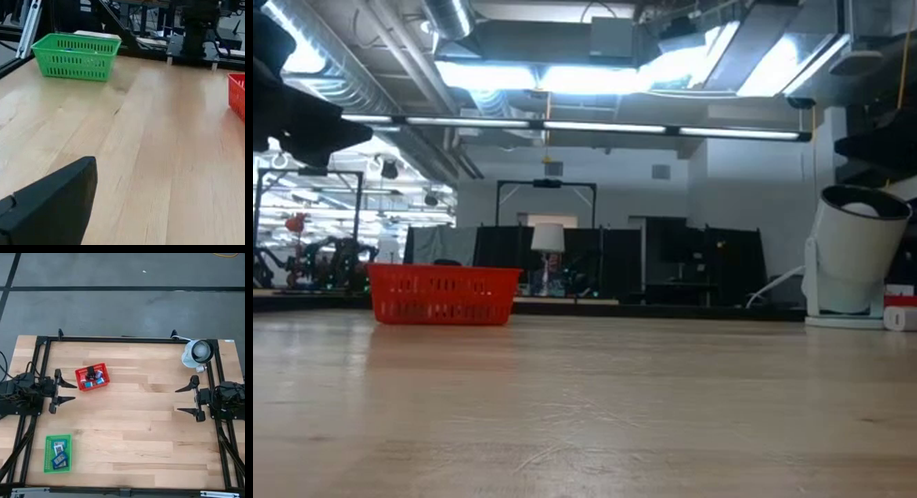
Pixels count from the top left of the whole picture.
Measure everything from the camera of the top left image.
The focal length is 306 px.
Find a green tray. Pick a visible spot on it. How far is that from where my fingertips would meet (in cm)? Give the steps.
Where the fingertips would meet: at (198, 169), depth ≈ 10.9 cm
Green tray: at (77, 55), depth ≈ 55.6 cm
Forward = object depth - fingertip depth = 55.6 - 10.9 = 44.7 cm
Right of the fingertips ≈ -17.7 cm
Down from the fingertips ≈ -13.1 cm
Distance = √(forward² + right² + down²) = √(44.7² + (-17.7)² + (-13.1)²) = 49.8 cm
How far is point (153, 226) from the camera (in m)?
0.290
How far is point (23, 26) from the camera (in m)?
0.714
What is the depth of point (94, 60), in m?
0.561
